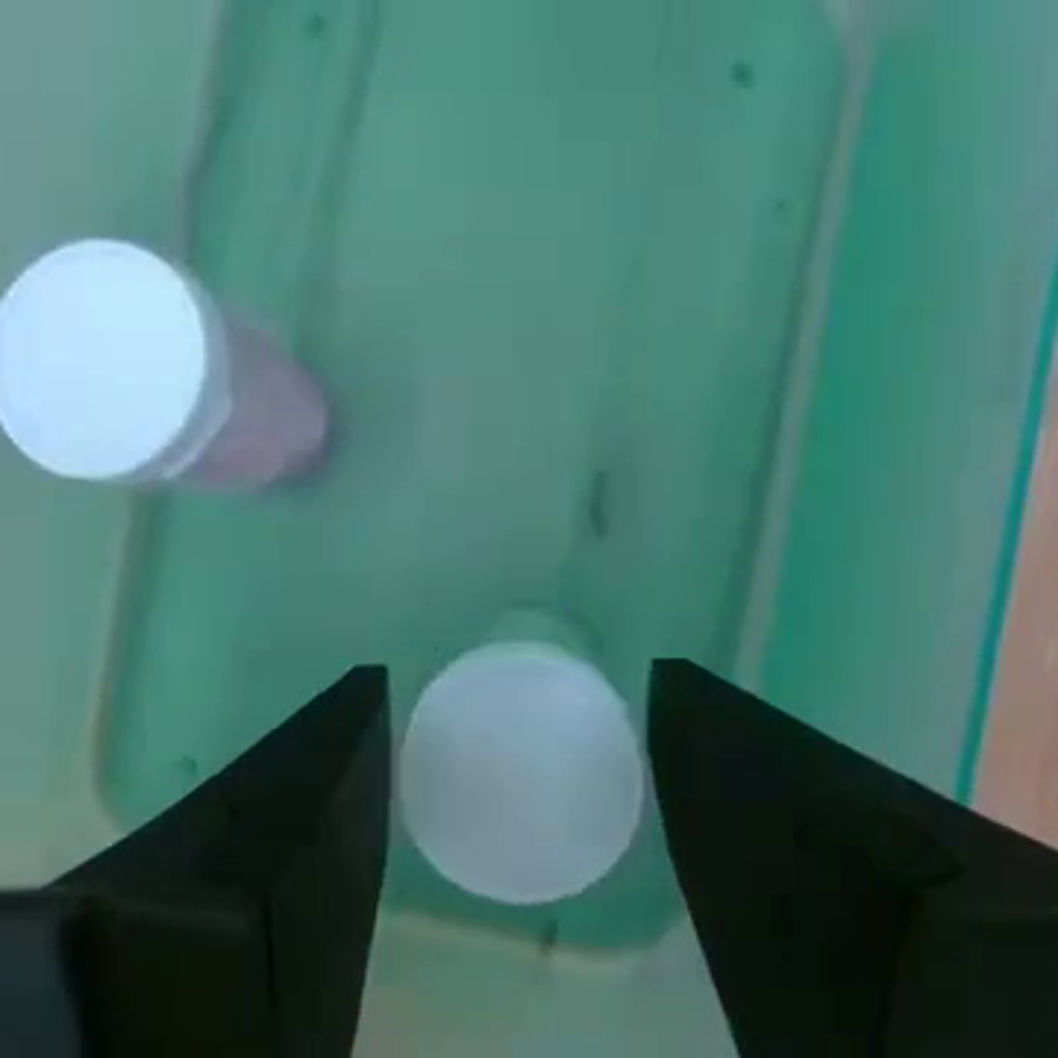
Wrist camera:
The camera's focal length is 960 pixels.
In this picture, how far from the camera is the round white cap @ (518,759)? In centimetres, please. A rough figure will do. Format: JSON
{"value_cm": 9}
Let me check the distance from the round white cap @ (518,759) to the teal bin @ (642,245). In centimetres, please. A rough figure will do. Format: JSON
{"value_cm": 10}
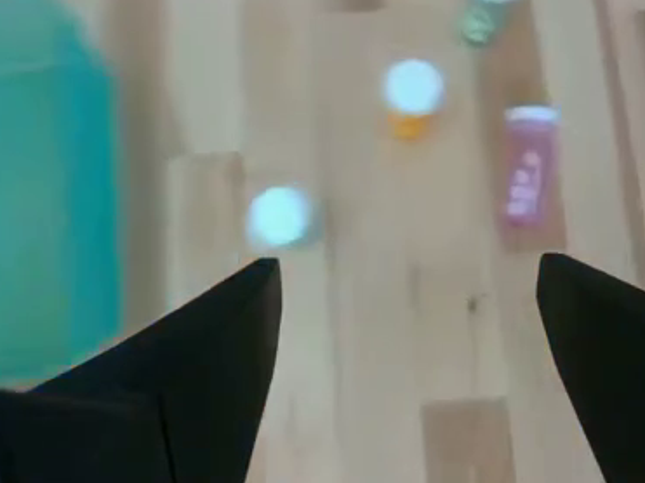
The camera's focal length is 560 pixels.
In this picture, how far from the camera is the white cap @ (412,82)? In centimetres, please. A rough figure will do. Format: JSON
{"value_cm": 27}
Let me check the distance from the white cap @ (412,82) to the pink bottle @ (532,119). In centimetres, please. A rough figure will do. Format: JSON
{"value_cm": 8}
